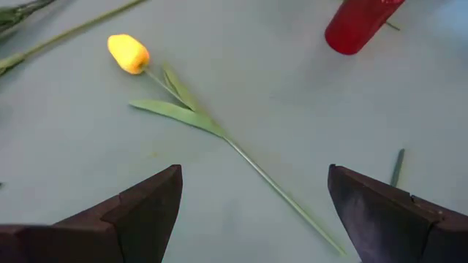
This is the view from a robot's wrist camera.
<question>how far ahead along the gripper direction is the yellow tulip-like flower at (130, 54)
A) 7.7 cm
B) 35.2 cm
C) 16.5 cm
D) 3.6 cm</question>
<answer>C</answer>
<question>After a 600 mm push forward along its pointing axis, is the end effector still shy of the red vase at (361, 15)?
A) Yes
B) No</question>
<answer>B</answer>
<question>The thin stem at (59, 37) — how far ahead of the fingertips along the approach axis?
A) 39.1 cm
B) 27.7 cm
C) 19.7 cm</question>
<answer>C</answer>
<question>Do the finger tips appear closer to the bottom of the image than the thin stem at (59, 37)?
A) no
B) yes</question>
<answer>B</answer>
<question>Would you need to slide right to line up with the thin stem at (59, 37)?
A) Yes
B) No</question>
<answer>B</answer>
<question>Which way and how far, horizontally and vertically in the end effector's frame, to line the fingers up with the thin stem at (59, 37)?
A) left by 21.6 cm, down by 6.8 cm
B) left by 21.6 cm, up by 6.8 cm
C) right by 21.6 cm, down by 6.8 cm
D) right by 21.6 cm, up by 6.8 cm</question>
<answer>B</answer>
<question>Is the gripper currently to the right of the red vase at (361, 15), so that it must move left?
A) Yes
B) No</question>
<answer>B</answer>
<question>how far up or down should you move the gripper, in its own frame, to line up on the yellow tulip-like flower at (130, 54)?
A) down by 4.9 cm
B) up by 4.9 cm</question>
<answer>B</answer>
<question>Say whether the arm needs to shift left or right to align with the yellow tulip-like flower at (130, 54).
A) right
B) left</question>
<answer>B</answer>
